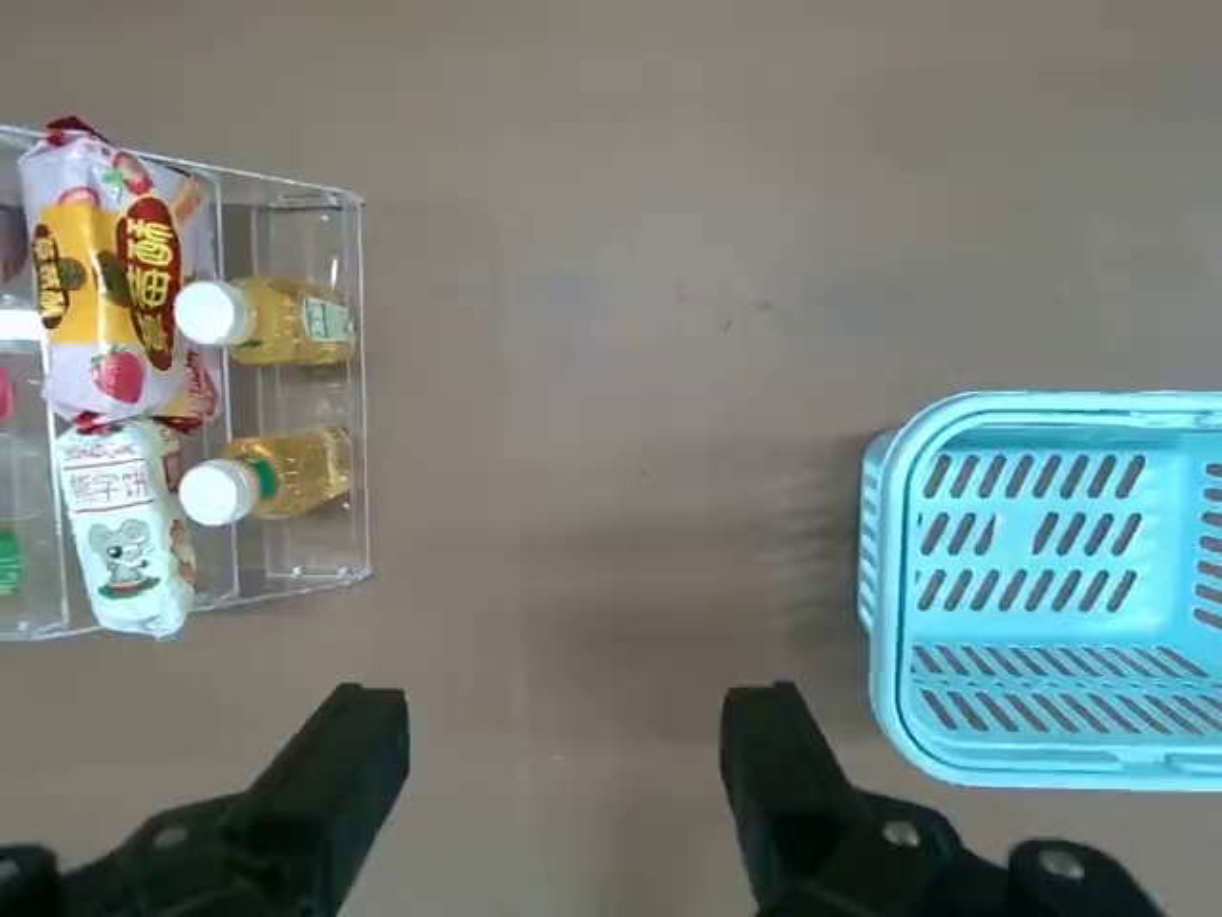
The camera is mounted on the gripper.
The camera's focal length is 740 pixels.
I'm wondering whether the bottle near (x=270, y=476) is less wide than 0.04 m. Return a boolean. False
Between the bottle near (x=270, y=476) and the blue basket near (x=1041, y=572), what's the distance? 0.594 m
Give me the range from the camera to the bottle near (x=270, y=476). 0.498 m
